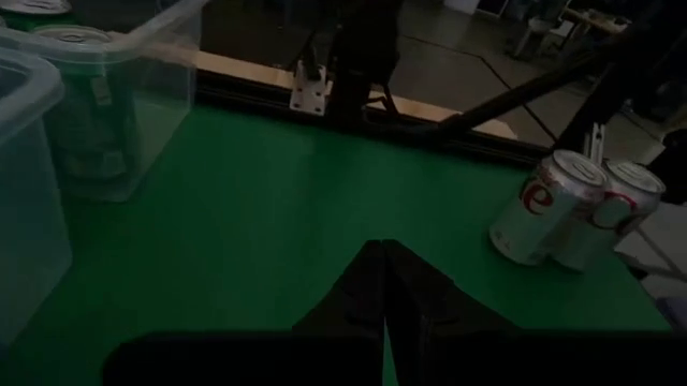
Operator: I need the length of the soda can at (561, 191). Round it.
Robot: 13 centimetres.
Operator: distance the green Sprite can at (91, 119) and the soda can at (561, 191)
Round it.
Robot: 40 centimetres.
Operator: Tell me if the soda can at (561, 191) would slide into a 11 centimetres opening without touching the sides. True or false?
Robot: True.
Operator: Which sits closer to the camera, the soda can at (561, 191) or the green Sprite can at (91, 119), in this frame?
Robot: The green Sprite can.
